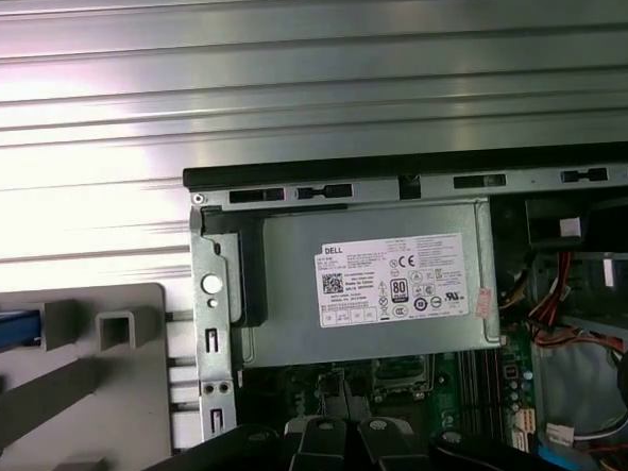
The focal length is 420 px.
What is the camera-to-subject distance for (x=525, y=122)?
0.386 meters

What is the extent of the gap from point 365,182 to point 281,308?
0.076 m

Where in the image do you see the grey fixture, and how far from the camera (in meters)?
(78, 406), 0.354 meters

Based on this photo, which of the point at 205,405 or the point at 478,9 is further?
the point at 478,9

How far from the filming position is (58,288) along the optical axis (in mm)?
364

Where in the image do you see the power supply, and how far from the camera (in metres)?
(374, 288), 0.216 metres

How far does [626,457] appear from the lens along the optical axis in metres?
0.359

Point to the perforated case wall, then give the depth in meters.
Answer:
(213, 332), 0.198 meters

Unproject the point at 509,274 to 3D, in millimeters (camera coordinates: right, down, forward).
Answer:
(172, 35, 368)

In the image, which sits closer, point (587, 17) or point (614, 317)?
point (614, 317)

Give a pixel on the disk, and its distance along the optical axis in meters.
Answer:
[1,332], 0.281 meters

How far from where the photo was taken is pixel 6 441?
0.793ft

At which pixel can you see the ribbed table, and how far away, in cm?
(290, 66), 38.2 cm

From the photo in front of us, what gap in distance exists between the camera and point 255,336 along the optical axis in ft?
0.698

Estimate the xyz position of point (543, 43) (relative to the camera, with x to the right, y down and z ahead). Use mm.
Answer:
(214, -179, 391)

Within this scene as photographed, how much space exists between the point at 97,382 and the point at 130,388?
0.095ft

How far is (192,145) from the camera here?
0.376 meters

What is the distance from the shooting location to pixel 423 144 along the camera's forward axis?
0.382 metres

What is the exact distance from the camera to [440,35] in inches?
15.27

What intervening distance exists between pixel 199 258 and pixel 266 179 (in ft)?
0.164

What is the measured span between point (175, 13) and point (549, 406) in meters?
0.487
